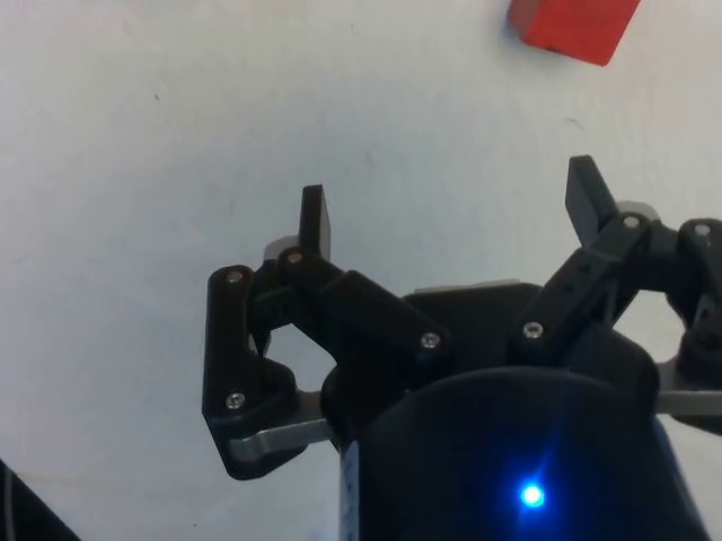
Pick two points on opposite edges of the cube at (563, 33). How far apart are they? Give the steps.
Physical size ≈ 5.3 cm
Opposite edges: (516, 33), (623, 33)
Size in the image = 623 − 516 = 107 px
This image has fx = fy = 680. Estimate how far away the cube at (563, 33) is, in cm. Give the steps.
Depth = focal length × physical size ÷ size in the image = 680 × 5.3 ÷ 107 = 33.7 cm
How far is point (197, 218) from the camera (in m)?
0.476
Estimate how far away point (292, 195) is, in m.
0.466
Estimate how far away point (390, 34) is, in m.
0.400
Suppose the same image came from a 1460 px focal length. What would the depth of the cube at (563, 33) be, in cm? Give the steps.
Depth = focal length × physical size ÷ size in the image = 1460 × 5.3 ÷ 107 = 72.3 cm
